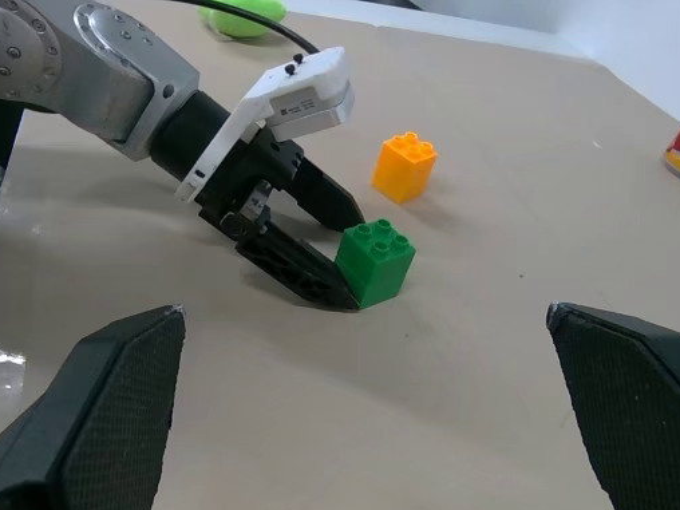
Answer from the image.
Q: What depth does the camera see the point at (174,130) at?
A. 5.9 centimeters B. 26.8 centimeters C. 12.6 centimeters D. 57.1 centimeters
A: B.
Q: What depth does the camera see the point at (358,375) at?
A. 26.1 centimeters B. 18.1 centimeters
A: A.
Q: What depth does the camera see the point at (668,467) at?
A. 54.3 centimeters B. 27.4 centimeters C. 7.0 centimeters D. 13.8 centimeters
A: C.
